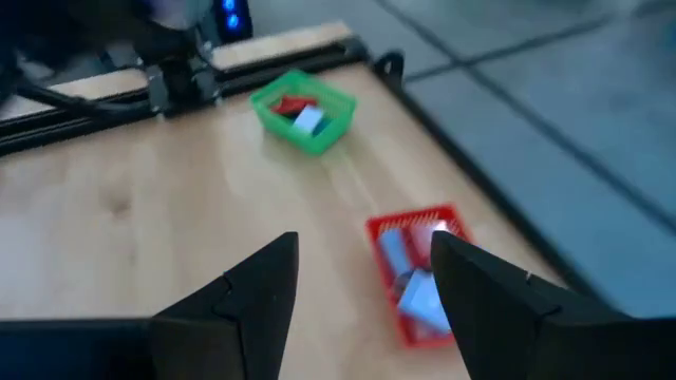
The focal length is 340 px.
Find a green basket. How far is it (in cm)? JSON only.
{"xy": [297, 84], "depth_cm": 62.0}
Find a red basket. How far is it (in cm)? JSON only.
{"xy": [418, 337], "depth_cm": 35.8}
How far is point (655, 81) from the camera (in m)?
2.098
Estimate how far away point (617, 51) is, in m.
2.333
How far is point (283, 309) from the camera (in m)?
0.088
